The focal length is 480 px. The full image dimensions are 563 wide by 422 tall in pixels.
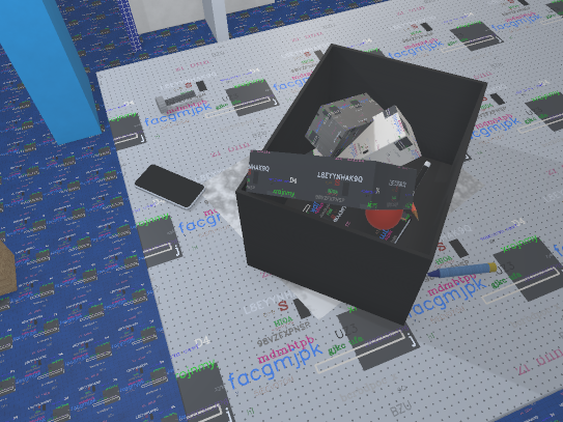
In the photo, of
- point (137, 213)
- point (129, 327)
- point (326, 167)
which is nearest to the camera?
point (326, 167)

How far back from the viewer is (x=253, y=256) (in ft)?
2.84

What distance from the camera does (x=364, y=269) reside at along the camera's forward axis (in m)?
0.74

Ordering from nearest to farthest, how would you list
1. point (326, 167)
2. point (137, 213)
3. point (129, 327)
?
point (326, 167) → point (137, 213) → point (129, 327)

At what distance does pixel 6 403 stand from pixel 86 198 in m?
0.81

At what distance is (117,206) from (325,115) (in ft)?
4.56

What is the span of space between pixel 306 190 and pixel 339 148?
0.18 metres

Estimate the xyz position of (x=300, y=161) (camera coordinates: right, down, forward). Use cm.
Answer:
(2.6, -6.9, 66.9)

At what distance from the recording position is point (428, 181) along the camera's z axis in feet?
3.31

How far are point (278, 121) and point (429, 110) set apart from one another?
1.144 ft

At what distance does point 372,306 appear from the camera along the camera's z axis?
32.24 inches

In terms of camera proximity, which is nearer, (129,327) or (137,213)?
(137,213)

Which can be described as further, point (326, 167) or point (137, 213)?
point (137, 213)

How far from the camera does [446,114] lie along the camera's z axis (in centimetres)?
94.2

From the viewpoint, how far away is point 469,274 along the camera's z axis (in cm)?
87.0

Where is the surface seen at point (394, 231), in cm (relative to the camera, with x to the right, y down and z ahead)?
(20.1, 3.7, 85.9)

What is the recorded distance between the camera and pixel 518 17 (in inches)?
53.42

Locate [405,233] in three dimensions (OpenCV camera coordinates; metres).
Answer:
(0.241, 0.044, 0.933)

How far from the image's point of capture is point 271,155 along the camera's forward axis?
2.282ft

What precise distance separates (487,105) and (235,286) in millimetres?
743

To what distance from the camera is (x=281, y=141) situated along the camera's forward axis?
833 millimetres

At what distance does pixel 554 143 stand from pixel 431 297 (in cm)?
50.2
